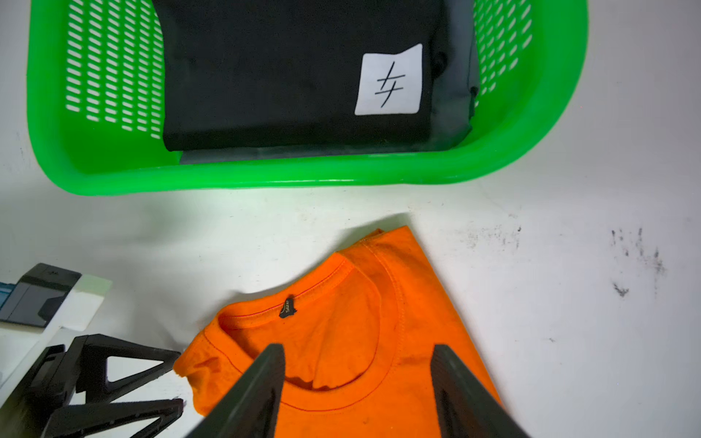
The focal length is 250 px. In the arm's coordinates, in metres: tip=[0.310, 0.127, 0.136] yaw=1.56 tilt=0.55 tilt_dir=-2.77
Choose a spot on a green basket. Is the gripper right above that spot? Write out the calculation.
Green basket: pixel (96, 111)
Where the gripper would land: (383, 288)
Gap right in the image ≈ -0.243 m
Gap up in the image ≈ 0.139 m
Image right, in the arm's axes = (cos(yaw), sin(yaw)) = (cos(1.56), sin(1.56)) = (0.011, 1.000)
Image up, in the arm's axes = (-sin(yaw), cos(yaw)) = (-1.000, 0.011)
Move = gap right · image right + gap up · image up = -0.243 · (0.011, 1.000) + 0.139 · (-1.000, 0.011) = (-0.142, -0.241) m
Goal = tip + move = (0.310, 0.127) + (-0.142, -0.241) = (0.168, -0.114) m
Length of the move = √((-0.142)² + (-0.241)²) = 0.280 m
Lined up (within 0.02 m)? 0.280 ≥ 0.02, so no
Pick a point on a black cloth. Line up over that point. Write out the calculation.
Black cloth: pixel (264, 61)
Where the gripper would land: (383, 288)
Gap right in the image ≈ -0.109 m
Gap up in the image ≈ 0.190 m
Image right, in the arm's axes = (cos(yaw), sin(yaw)) = (cos(1.56), sin(1.56)) = (0.011, 1.000)
Image up, in the arm's axes = (-sin(yaw), cos(yaw)) = (-1.000, 0.011)
Move = gap right · image right + gap up · image up = -0.109 · (0.011, 1.000) + 0.190 · (-1.000, 0.011) = (-0.191, -0.107) m
Goal = tip + move = (0.310, 0.127) + (-0.191, -0.107) = (0.119, 0.020) m
Length of the move = √((-0.191)² + (-0.107)²) = 0.219 m
Lined up already (within 0.02 m)? 0.219 ≥ 0.02, so no
